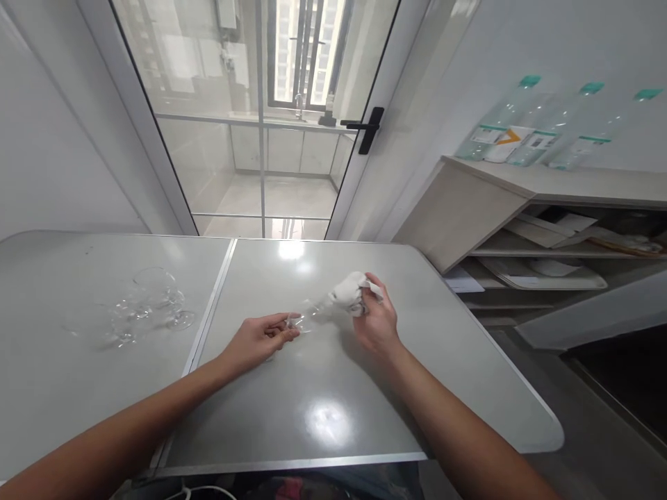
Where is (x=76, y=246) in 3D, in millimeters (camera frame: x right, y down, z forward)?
(-684, -12, 473)

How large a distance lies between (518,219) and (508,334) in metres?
1.089

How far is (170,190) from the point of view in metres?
0.770

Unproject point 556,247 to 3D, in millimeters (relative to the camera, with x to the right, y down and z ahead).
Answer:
(668, -8, 775)

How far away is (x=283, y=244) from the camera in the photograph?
2.949 metres

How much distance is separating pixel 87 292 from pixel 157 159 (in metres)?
0.630

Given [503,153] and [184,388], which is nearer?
[184,388]

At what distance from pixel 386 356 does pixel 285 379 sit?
6.91 inches

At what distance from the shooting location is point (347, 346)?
421mm

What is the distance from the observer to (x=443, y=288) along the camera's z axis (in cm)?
64.1

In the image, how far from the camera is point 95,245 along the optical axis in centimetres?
49.9

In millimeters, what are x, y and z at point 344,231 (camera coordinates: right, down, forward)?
(52, -129, 1135)

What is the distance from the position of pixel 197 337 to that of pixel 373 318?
1.101 feet

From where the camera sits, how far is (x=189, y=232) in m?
0.966

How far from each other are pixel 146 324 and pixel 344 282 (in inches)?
16.26

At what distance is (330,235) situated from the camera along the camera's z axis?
1.180 meters

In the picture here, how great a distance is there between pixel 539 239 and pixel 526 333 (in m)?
1.001

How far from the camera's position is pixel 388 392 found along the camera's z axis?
0.361m

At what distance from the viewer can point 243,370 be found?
0.303 m
